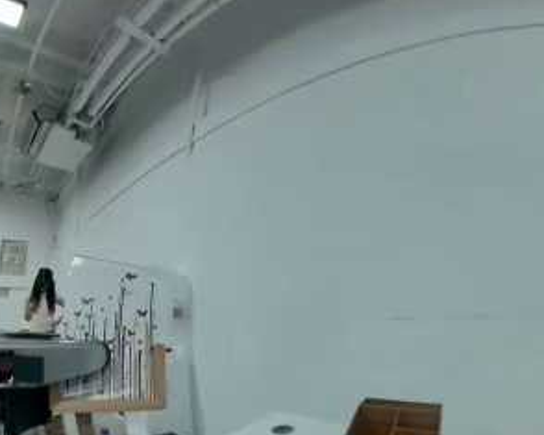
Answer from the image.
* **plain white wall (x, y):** (x=513, y=200)
